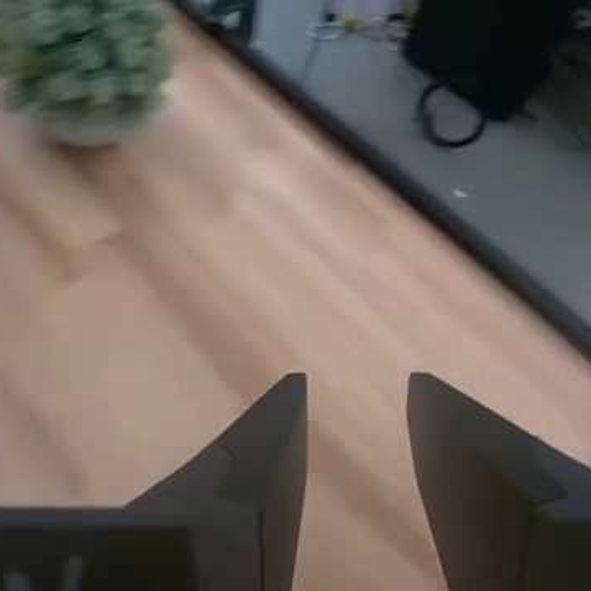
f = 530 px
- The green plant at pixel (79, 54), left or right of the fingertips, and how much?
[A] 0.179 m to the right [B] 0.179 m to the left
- [B]
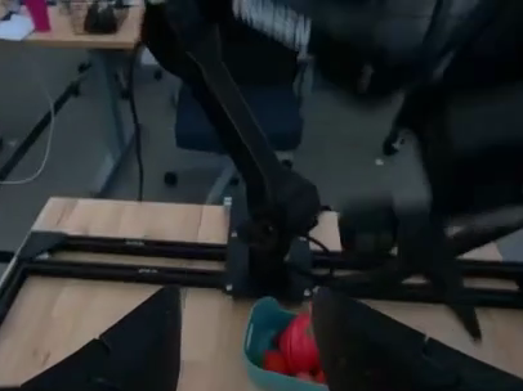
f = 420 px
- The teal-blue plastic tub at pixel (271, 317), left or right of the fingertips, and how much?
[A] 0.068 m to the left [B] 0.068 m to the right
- [B]
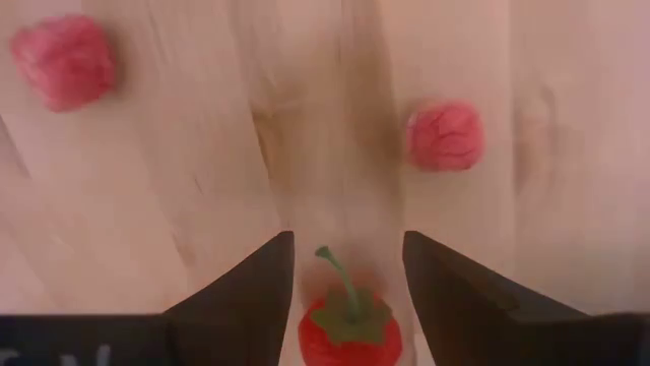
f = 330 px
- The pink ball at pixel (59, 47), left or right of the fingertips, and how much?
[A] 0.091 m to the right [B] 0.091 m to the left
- [B]
